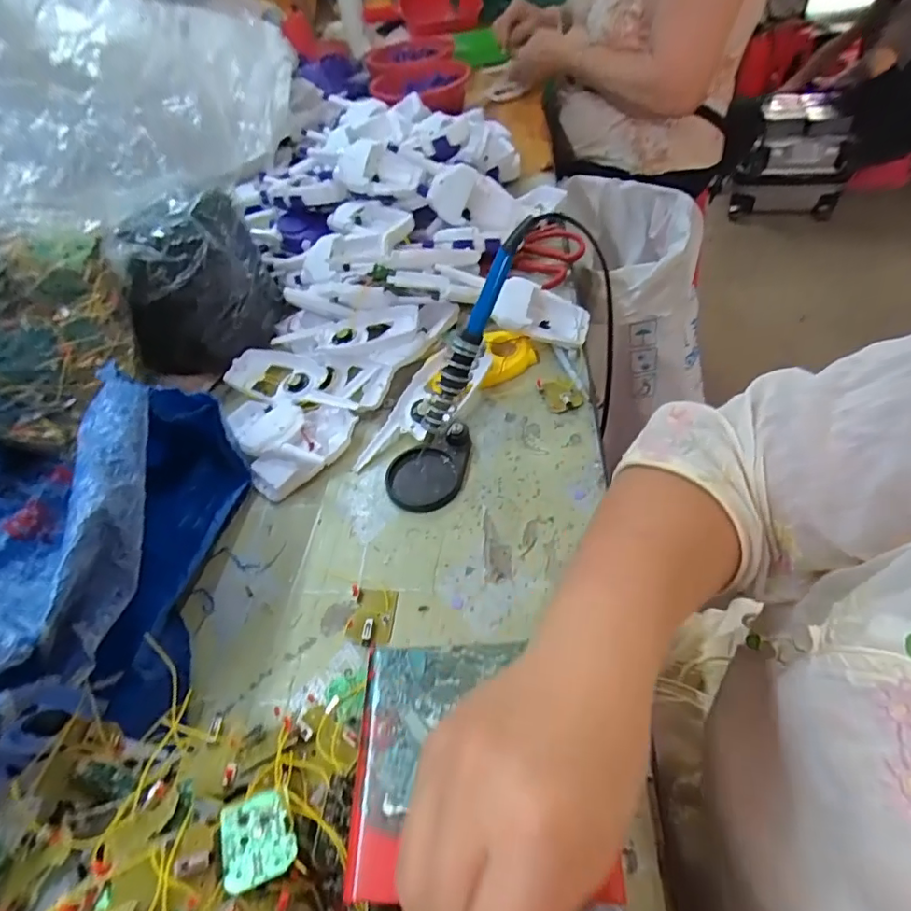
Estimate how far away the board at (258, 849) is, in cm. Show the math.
Opposite edges: (257, 792), (256, 888)
True size ≈ 4.8 cm
Size in the image = sqrt((257 - 256)^2 + (888 - 792)^2) = 96 px
Focal length ≈ 530 px
Depth = focal length * true size / size in the image = 530 * 4.8 / 96 = 26.5 cm
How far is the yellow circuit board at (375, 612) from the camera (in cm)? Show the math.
Opposite edges: (375, 589), (366, 646)
True size ≈ 4.3 cm
Size in the image = sqrt((375 - 366)^2 + (646 - 589)^2) = 58 px
Depth = focal length * true size / size in the image = 530 * 4.3 / 58 = 39.3 cm
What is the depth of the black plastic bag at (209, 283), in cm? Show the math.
Opposite edges: (183, 195), (219, 378)
True size ≈ 19.6 cm
Size in the image = sqrt((219 - 183)^2 + (378 - 195)^2) = 187 px
Depth = focal length * true size / size in the image = 530 * 19.6 / 187 = 55.6 cm
